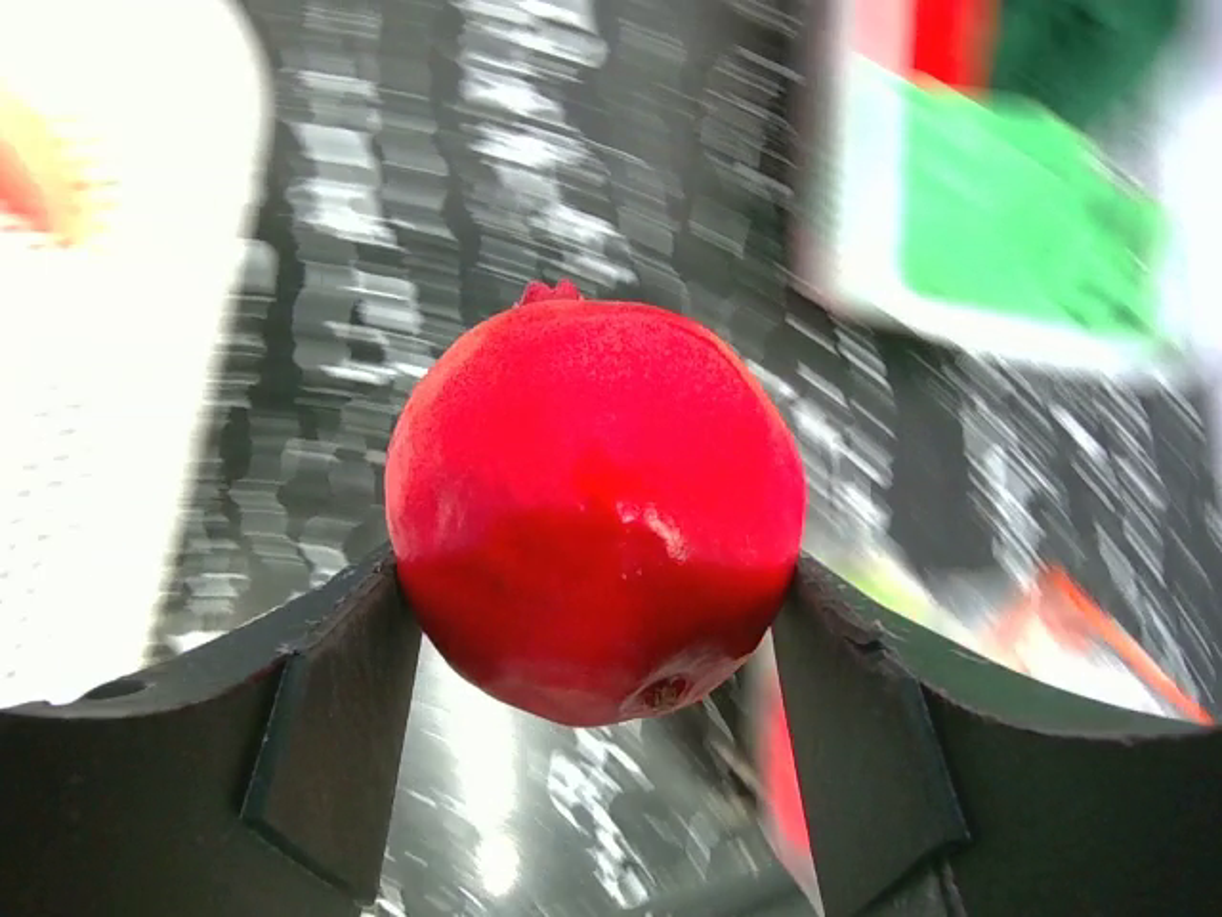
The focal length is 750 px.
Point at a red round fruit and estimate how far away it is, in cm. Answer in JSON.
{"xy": [596, 491], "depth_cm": 10.4}
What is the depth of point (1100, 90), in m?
0.467
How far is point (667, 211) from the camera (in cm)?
45.8
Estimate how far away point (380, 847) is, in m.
0.120
